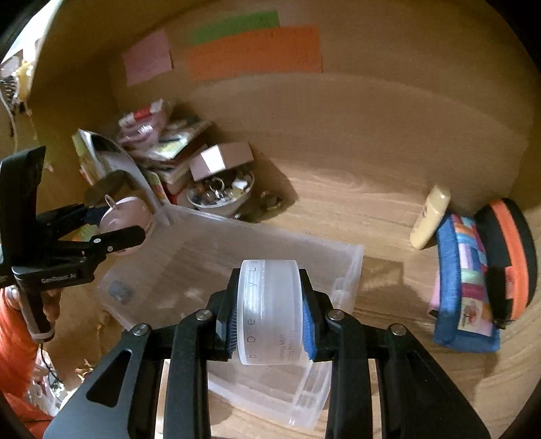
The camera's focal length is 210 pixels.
the white jar at (268, 310) → the spot at (101, 254) length (metres): 0.142
true distance the spot at (188, 79) to the spot at (310, 182) (metres): 0.262
the spot at (216, 233) distance from viewpoint (metres): 0.262
the spot at (101, 254) camera range (metres): 0.129
the spot at (188, 79) vs the white jar at (268, 310) nearer: white jar at (268, 310)
distance camera to the spot at (387, 232) (metres): 0.284
the spot at (318, 183) depth from viewpoint (metres): 0.312
